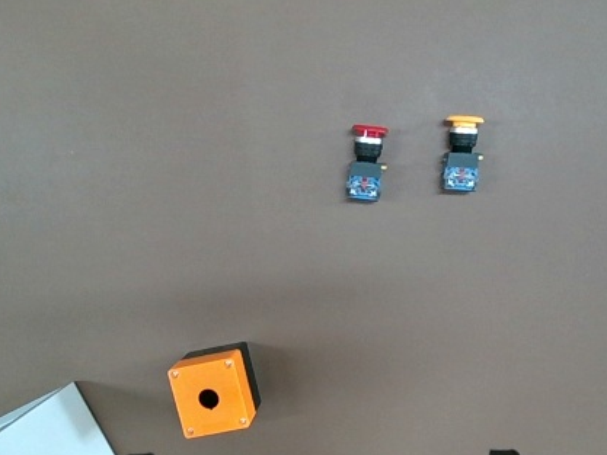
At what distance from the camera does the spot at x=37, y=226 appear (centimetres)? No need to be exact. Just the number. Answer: 67
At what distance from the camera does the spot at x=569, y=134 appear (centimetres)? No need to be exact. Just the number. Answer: 58
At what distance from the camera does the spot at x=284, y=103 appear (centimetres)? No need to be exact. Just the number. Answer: 62
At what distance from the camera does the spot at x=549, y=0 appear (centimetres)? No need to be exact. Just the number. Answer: 57
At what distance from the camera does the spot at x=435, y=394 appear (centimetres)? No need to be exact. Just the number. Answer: 62
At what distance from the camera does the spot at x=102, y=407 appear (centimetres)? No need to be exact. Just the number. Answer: 68
